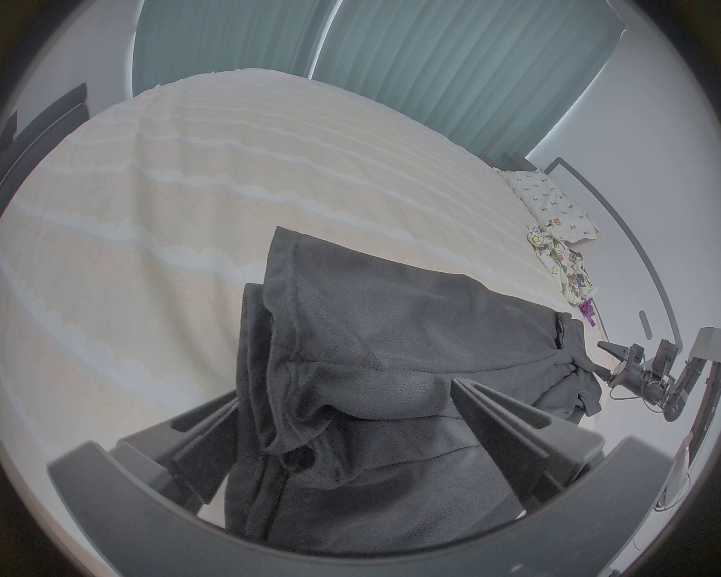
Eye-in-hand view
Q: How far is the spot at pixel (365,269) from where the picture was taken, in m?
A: 0.132 m or so.
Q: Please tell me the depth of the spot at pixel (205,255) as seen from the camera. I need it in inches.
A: About 3.8 in from the camera.
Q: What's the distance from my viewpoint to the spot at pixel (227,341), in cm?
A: Roughly 8.2 cm from the viewpoint.
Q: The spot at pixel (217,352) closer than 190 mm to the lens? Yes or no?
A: yes
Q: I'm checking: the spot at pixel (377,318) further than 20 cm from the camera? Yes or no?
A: no
